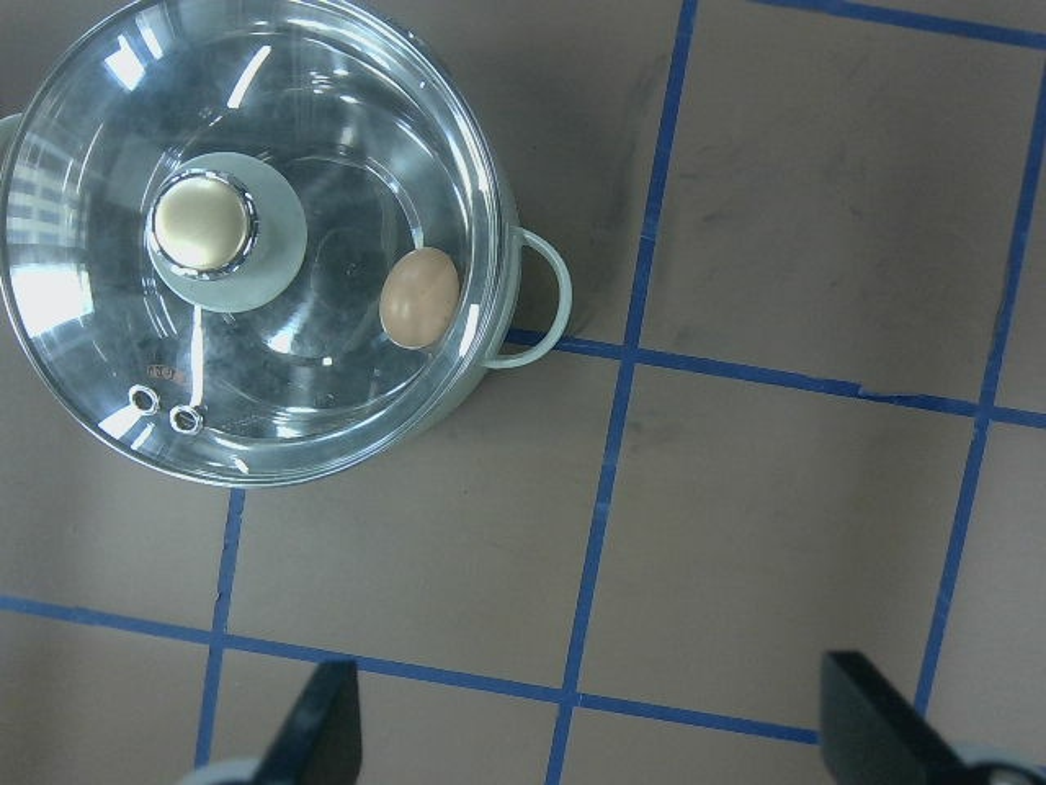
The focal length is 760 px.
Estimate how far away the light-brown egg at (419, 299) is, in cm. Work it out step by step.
Physical span: about 5.6 cm
Edge pixels: (419, 249), (419, 347)
Span in the image = 347 - 249 = 98 px
Depth = focal length * physical span / span in the image = 760 * 5.6 / 98 = 43.4 cm
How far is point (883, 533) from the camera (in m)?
0.503
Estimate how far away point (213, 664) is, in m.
0.520
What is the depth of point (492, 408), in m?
0.502
